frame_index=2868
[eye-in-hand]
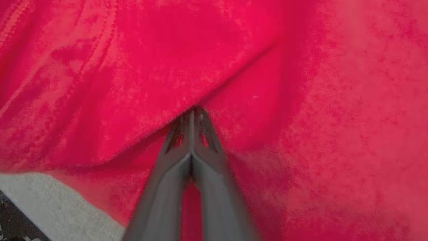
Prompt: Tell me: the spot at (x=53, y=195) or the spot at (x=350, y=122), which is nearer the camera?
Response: the spot at (x=350, y=122)

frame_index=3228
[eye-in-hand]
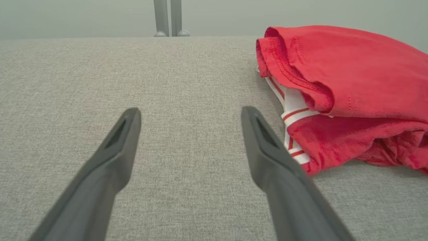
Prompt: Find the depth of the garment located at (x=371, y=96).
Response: roughly 0.208 m

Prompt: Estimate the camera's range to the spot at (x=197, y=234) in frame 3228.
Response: roughly 0.187 m

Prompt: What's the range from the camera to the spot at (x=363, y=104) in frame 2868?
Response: roughly 0.108 m

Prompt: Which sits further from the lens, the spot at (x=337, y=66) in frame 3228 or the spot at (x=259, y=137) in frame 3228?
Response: the spot at (x=337, y=66) in frame 3228

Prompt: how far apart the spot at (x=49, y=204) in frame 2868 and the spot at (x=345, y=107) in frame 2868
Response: roughly 0.160 m

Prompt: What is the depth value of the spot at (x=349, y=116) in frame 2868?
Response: roughly 0.106 m

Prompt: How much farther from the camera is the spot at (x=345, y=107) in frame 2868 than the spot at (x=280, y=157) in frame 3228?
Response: 0.022 m

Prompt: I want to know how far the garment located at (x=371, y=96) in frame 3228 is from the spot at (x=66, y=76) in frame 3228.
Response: roughly 0.328 m

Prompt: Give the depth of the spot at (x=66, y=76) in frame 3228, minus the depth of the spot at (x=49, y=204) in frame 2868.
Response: 0.162 m

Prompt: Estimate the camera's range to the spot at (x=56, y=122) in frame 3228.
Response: roughly 0.243 m

